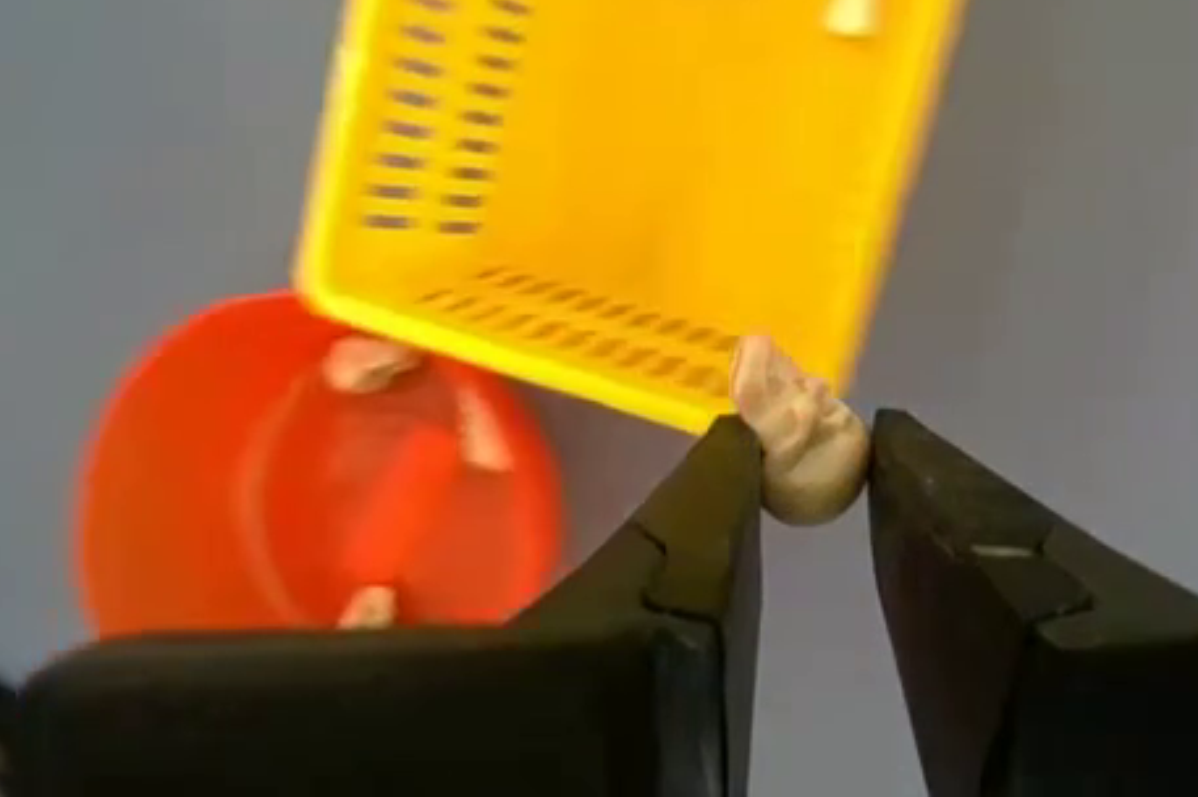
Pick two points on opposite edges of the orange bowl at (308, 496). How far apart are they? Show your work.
True size ~ 11.2 cm
Edges: (85, 468), (548, 451)
Size in pixels = sqrt((548 - 85)**2 + (468 - 451)**2) = 463 px
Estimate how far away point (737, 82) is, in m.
0.210
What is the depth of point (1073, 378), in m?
0.201
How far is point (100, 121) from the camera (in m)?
0.253
